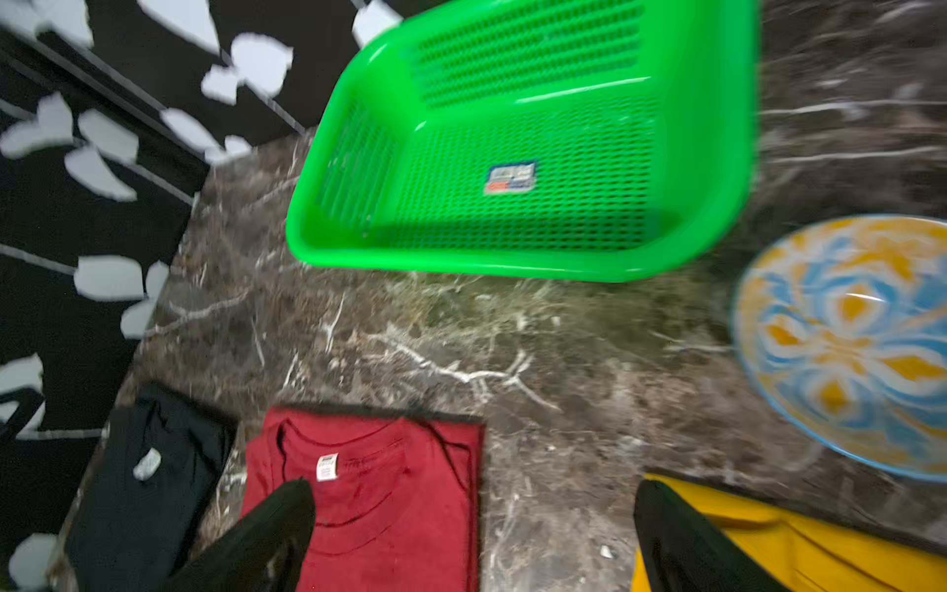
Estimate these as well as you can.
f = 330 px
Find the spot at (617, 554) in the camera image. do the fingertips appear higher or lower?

Higher

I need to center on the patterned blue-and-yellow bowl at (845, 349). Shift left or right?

Right

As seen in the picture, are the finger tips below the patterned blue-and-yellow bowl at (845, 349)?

Yes

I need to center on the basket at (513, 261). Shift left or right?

Right

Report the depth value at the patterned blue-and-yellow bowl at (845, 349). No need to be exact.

20cm

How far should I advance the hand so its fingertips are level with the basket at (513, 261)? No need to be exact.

15cm

